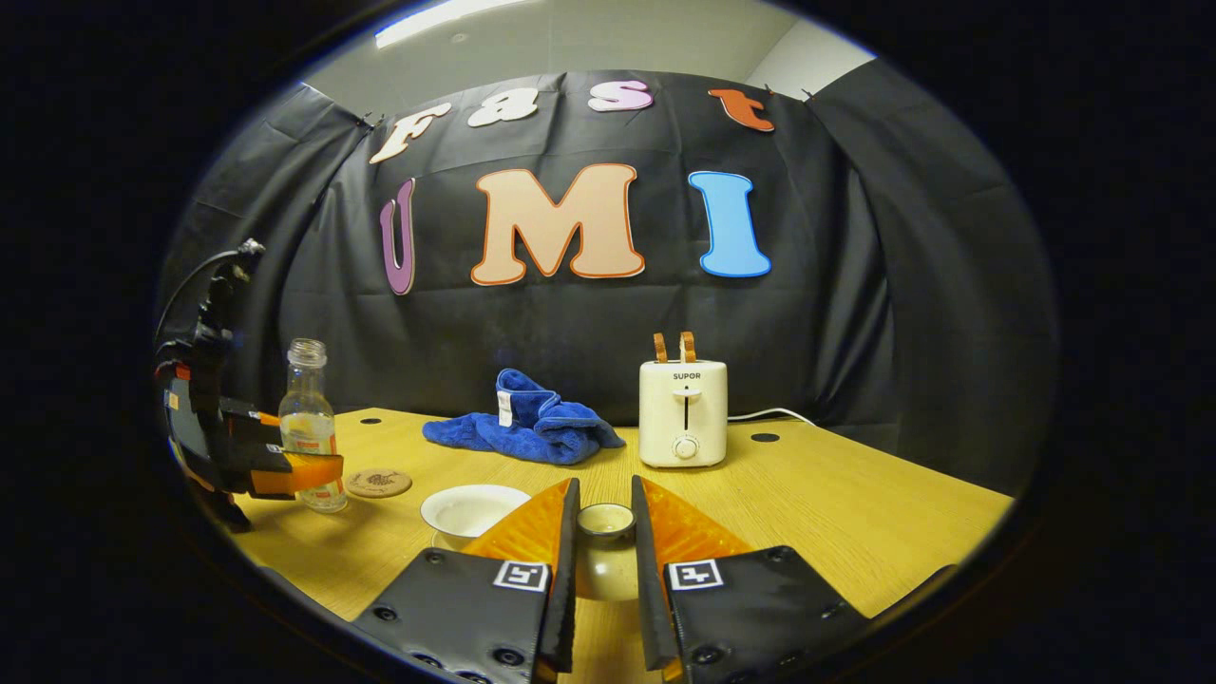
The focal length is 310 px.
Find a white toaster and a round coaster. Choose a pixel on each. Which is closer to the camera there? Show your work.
White toaster: pixel (680, 412), depth ≈ 38.8 cm
Round coaster: pixel (377, 482), depth ≈ 27.2 cm
Comparison: 27.2 < 38.8
Closer: round coaster
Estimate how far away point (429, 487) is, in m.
0.304
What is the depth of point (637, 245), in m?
0.617
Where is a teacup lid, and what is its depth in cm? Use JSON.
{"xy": [606, 560], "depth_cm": 8.9}
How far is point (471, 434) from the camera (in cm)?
51.0
